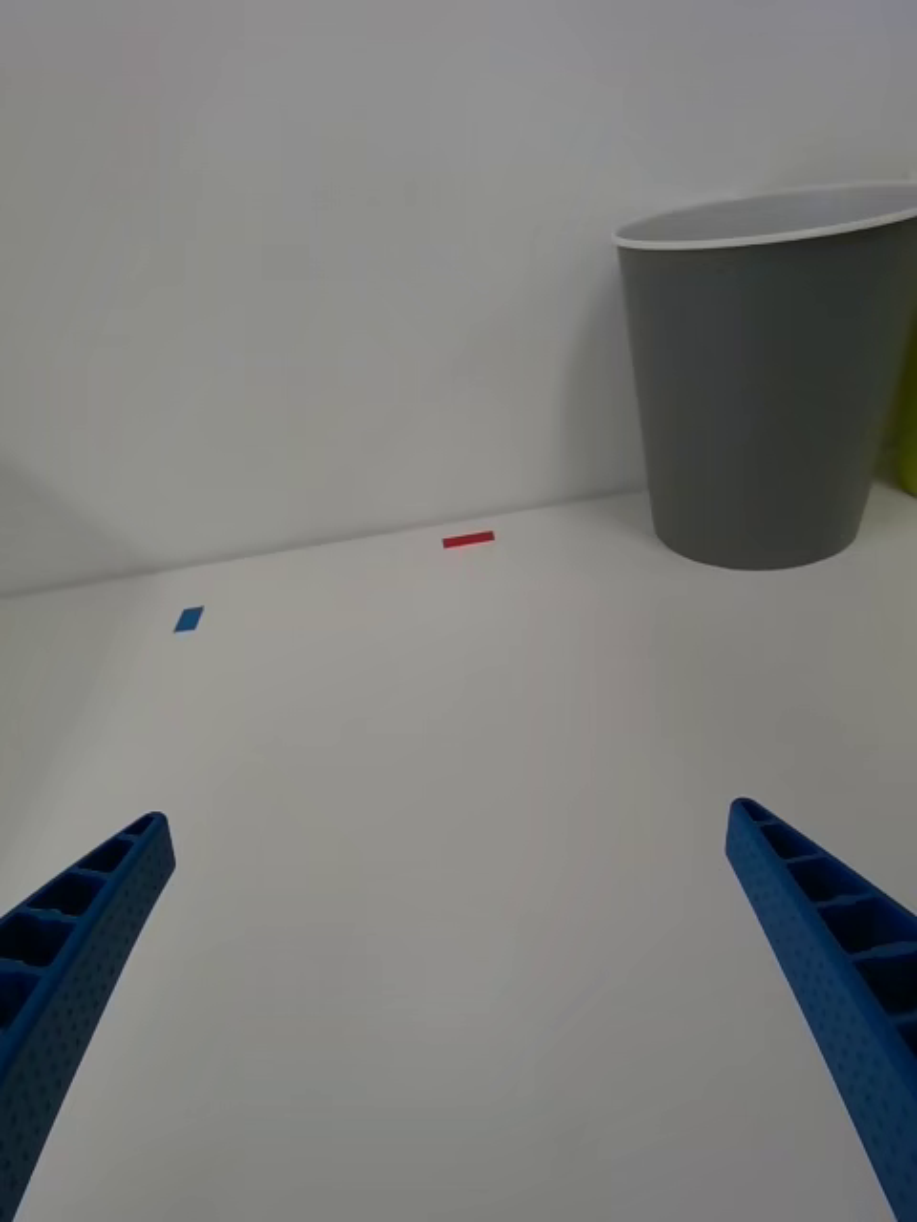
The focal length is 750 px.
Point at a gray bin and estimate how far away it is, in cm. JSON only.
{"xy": [774, 382], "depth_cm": 45.3}
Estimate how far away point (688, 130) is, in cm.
54.8
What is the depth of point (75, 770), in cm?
46.3
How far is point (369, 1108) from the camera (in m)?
0.273
